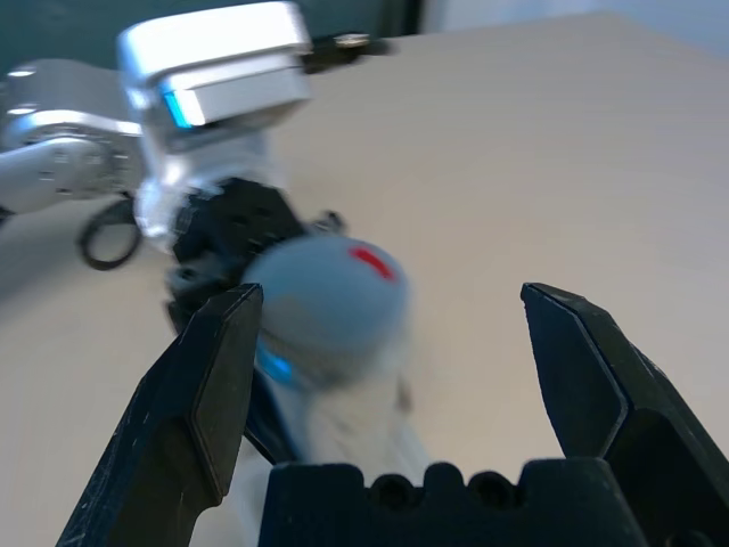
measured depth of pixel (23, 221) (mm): 421
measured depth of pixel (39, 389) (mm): 302
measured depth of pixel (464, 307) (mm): 373
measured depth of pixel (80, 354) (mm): 323
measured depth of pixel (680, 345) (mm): 353
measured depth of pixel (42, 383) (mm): 305
